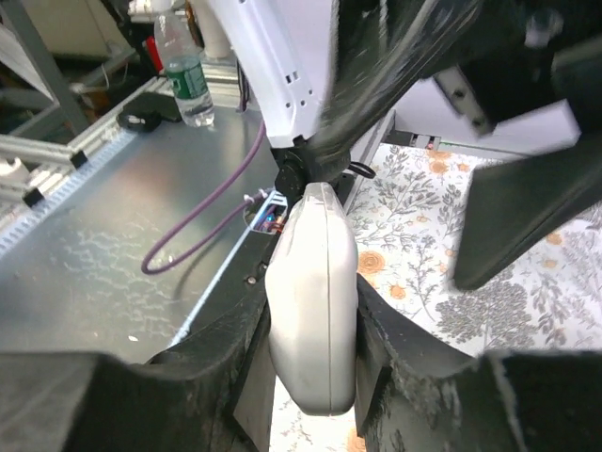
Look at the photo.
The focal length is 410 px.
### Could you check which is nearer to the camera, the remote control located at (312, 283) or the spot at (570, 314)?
the remote control located at (312, 283)

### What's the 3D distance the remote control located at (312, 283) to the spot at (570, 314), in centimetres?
46.8 centimetres

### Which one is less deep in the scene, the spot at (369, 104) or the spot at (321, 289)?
the spot at (321, 289)

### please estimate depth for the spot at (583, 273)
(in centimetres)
47.0 centimetres

